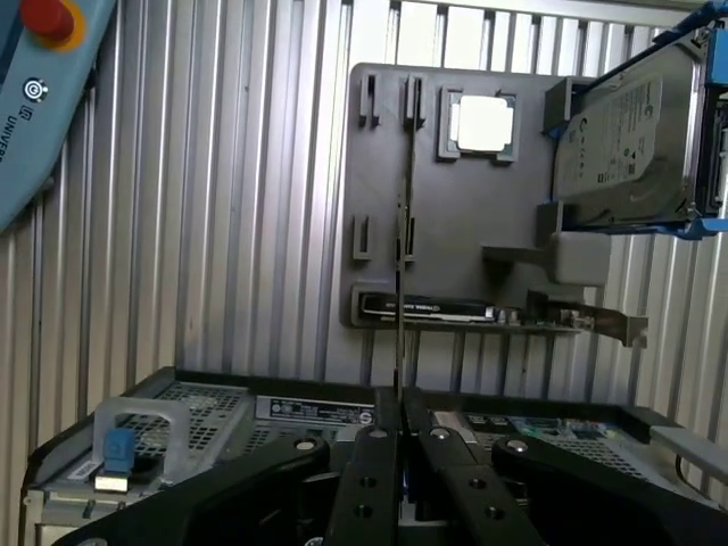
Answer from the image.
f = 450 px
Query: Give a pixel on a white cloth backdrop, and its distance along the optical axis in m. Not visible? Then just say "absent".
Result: absent
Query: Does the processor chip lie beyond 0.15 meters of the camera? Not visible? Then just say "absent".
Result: yes
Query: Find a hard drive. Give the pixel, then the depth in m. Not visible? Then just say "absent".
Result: x=626, y=142, 0.280 meters
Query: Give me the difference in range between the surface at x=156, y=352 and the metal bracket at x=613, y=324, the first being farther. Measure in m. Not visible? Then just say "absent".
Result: About 0.093 meters.
